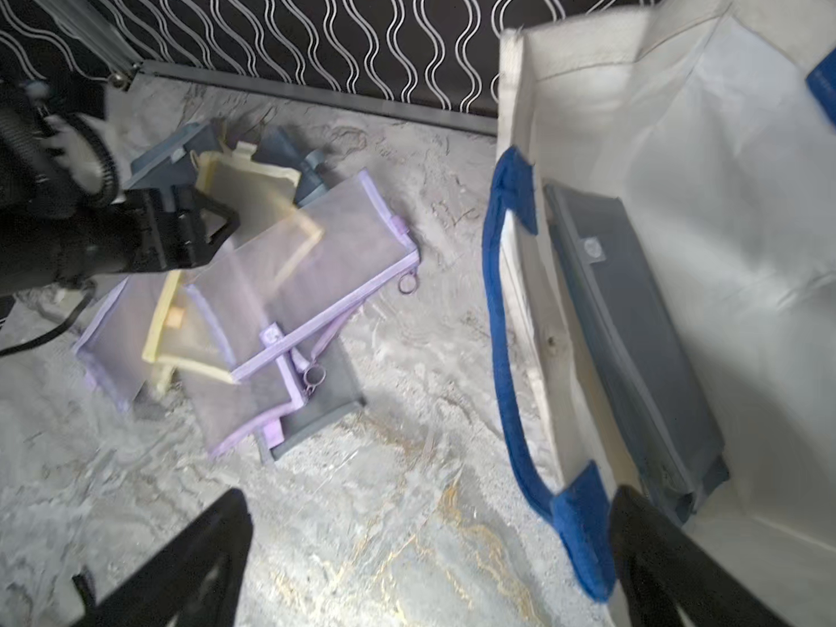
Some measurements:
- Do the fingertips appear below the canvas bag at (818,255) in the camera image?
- Yes.
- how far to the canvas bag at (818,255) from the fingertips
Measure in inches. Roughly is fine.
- 11 in, roughly.
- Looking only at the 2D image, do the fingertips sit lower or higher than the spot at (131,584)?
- In the 2D image, the fingertips appear higher than the spot at (131,584).
